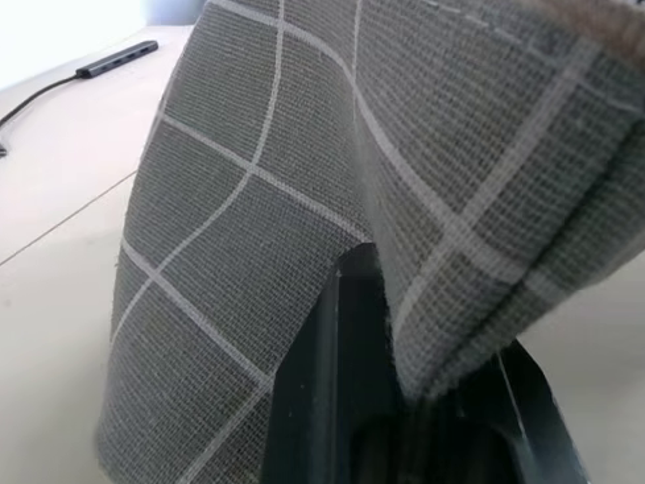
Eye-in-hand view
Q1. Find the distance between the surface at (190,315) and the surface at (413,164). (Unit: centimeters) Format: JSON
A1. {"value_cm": 6.2}

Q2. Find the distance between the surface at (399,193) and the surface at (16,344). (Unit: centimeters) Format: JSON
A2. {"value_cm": 21.3}

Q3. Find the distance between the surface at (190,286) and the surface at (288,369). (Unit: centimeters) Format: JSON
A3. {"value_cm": 5.3}

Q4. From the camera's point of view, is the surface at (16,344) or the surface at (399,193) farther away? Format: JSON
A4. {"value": "surface at (16,344)"}

